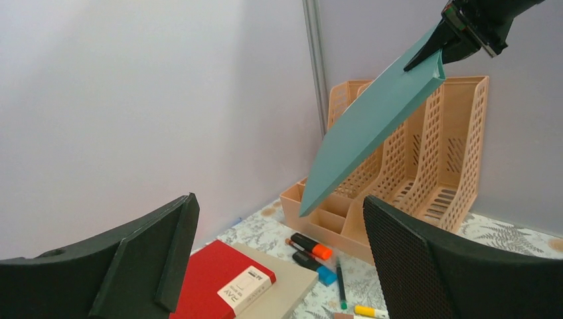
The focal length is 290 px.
What's farther from the viewpoint: the point at [211, 236] or the point at [56, 224]?
[1] the point at [56, 224] [2] the point at [211, 236]
-> [2] the point at [211, 236]
Guess how far the point at [153, 136] is from the lens.
[1] 12.4 in [2] 74.9 in [3] 22.6 in [4] 41.2 in
-> [3] 22.6 in
Let me check the distance from the point at [56, 224] to the point at [480, 129].
[1] 32.4 in [2] 55.8 in [3] 166.2 in [4] 96.3 in
-> [1] 32.4 in
How much is the distance from the point at [153, 136] to the point at [180, 165]?
[1] 10.2 in [2] 5.8 in [3] 3.3 in
-> [3] 3.3 in
